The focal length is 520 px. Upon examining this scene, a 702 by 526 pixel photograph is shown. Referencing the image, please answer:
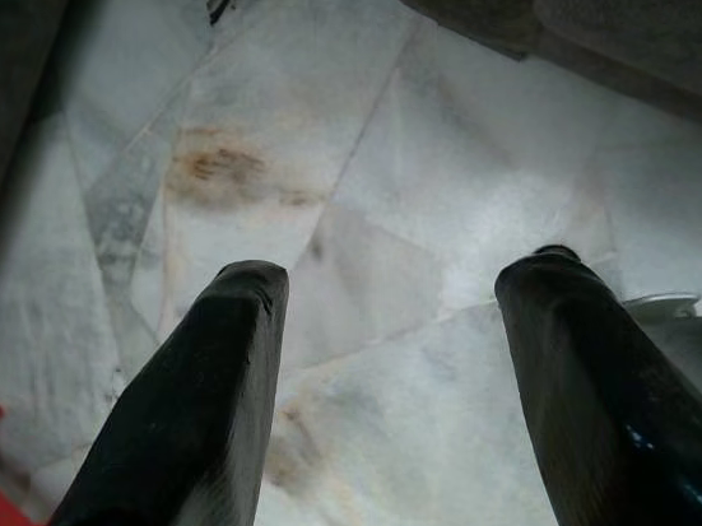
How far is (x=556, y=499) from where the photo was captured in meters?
0.076

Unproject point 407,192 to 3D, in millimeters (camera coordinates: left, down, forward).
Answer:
(-69, -87, 630)

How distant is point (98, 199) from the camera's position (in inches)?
30.93

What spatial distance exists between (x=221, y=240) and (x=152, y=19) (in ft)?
1.143

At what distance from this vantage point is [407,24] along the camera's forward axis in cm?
61.6

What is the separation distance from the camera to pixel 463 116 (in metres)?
0.603

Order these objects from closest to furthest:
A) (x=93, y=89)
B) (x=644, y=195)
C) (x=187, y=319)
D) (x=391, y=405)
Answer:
(x=187, y=319)
(x=644, y=195)
(x=391, y=405)
(x=93, y=89)

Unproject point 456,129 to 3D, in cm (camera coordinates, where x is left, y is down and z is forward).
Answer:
(-12.6, -16.0, 60.6)

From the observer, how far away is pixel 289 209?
2.231ft

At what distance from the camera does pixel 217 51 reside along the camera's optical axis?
2.311 feet

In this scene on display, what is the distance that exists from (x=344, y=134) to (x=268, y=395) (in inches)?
23.33

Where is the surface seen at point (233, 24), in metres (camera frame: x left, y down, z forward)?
(0.160, -0.326, 0.693)

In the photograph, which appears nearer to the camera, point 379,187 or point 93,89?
point 379,187

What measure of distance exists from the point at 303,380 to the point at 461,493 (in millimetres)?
243

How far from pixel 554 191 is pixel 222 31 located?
0.490 m

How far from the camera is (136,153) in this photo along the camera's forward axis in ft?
2.496

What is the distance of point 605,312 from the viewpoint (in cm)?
7.3

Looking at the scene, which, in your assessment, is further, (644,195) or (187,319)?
(644,195)

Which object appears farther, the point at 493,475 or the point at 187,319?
the point at 493,475

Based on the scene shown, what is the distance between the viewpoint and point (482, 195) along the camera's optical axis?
60.2cm

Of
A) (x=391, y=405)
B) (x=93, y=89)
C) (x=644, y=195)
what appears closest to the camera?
(x=644, y=195)

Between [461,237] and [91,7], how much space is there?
61.8 cm

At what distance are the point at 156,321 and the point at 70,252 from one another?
191 millimetres
